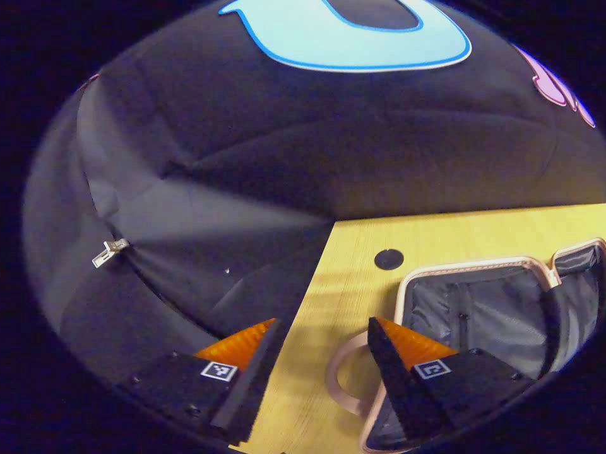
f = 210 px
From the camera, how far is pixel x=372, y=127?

221mm

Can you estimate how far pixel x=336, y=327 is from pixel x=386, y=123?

314mm

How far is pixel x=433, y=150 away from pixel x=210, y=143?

339mm

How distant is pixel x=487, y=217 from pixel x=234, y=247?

552mm

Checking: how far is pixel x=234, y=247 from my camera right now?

428mm

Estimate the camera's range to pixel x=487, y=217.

295mm

